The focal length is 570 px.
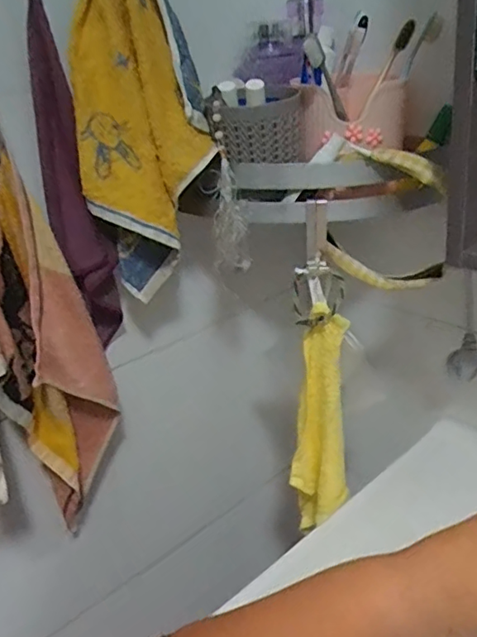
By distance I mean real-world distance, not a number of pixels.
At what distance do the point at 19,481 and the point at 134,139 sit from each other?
0.396 metres

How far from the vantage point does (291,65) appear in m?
0.637

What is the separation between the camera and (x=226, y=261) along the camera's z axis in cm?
56.4

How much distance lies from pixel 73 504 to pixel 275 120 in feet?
1.466

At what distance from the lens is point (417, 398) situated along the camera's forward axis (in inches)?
28.14

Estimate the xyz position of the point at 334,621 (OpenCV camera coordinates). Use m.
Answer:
(0.043, 0.137, 0.264)

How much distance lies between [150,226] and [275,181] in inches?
5.10

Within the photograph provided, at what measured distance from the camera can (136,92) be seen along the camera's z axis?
482 mm

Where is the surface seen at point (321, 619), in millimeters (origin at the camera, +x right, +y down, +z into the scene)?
(38, 137, 266)

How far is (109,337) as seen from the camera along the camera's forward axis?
2.049 ft

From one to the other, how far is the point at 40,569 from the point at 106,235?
409mm

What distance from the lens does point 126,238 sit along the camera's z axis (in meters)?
0.539

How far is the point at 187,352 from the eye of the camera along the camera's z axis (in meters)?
0.725

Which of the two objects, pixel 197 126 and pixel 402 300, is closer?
pixel 197 126

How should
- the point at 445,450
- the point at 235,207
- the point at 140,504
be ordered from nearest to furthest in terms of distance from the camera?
the point at 235,207 → the point at 445,450 → the point at 140,504

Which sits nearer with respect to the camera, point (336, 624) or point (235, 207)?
point (336, 624)

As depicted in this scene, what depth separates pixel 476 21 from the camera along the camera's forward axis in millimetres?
400

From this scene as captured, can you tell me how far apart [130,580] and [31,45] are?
62.7cm

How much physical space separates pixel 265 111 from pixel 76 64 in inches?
6.61

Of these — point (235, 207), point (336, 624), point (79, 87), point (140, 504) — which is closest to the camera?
point (336, 624)

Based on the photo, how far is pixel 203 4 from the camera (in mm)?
523

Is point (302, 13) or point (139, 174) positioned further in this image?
point (302, 13)

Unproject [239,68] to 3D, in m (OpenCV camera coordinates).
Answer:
(0.001, -0.273, 0.606)
